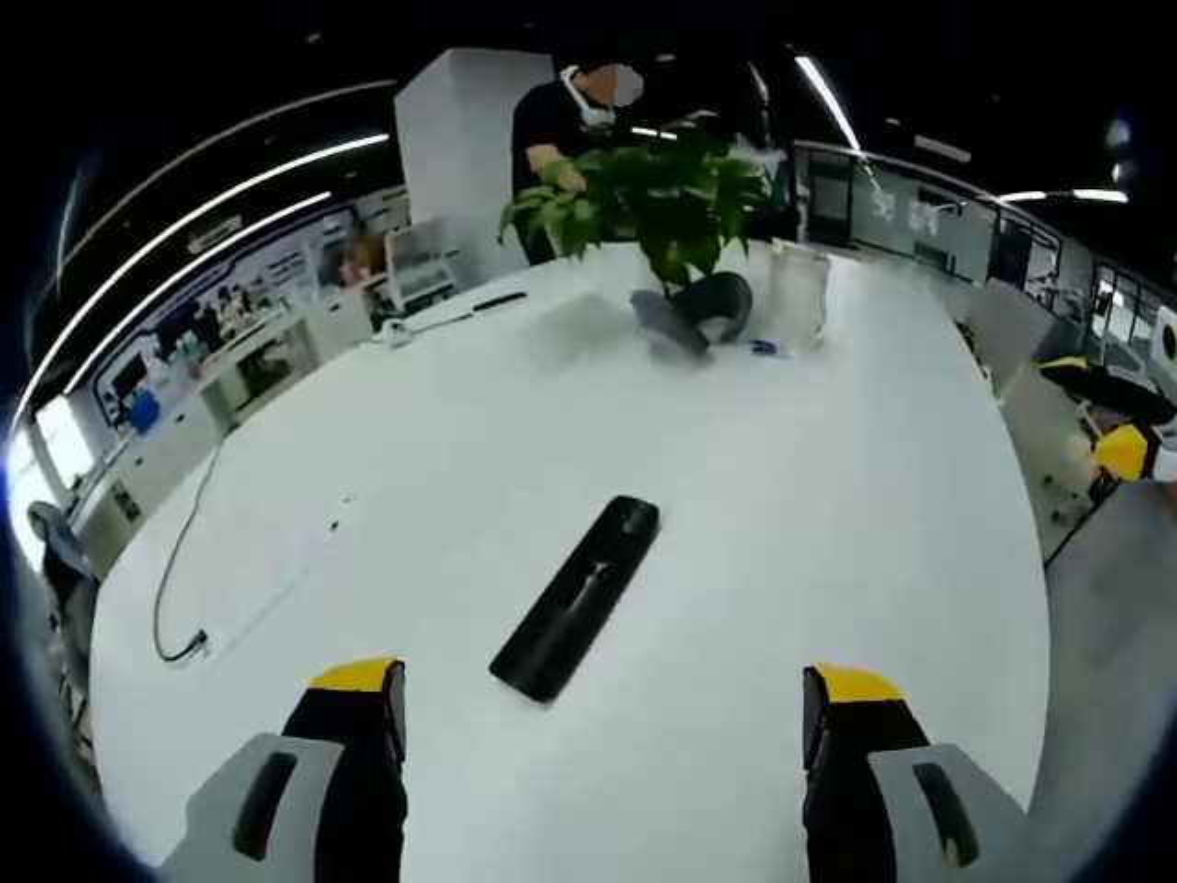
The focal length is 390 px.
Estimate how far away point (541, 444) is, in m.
0.357
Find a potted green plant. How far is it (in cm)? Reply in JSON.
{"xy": [675, 197], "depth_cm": 39.1}
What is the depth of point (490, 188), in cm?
187.4
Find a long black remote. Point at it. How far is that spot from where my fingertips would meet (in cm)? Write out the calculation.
Where the fingertips would meet: at (601, 623), depth ≈ 12.4 cm
Long black remote: at (537, 661), depth ≈ 19.6 cm
Forward = object depth − fingertip depth = 19.6 − 12.4 = 7.2 cm
Right of the fingertips ≈ -3.7 cm
Down from the fingertips ≈ 5.4 cm
Straight-line distance = √(forward² + right² + down²) = √(7.2² + (-3.7)² + 5.4²) = 9.7 cm
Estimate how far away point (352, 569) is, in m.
0.263
